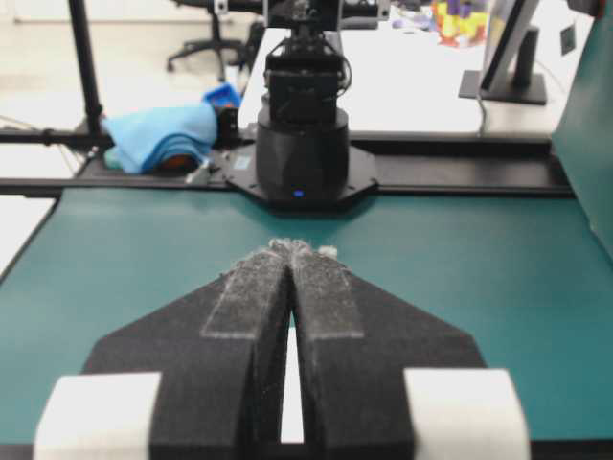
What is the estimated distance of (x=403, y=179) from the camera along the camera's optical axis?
82.3 cm

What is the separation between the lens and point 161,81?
357.0 cm

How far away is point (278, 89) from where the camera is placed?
0.669 meters

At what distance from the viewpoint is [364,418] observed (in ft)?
0.251

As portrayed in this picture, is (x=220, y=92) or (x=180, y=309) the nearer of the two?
(x=180, y=309)

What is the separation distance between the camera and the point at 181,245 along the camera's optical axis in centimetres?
69.5

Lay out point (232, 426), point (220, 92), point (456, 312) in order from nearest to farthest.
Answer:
point (232, 426)
point (456, 312)
point (220, 92)

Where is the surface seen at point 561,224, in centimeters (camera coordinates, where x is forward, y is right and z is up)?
(75.4, 31.4, 1.7)

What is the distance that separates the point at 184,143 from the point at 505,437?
0.780 m

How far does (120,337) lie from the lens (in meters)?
0.088

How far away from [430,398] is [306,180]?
0.665 m

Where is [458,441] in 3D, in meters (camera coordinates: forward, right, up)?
(0.076, 0.019, -0.025)

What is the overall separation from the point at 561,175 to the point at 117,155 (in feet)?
1.980

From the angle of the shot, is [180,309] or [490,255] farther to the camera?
[490,255]

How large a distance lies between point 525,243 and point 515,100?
557 mm

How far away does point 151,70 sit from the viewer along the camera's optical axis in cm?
375.4

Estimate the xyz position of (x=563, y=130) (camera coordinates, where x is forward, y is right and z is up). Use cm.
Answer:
(78.9, 33.1, 13.7)

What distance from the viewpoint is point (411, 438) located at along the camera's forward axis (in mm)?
76

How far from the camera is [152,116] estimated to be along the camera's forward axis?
0.837 meters

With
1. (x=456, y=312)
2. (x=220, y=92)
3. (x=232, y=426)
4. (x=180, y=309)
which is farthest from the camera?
(x=220, y=92)

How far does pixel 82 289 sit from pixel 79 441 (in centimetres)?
58.2

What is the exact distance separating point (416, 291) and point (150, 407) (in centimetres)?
56.7
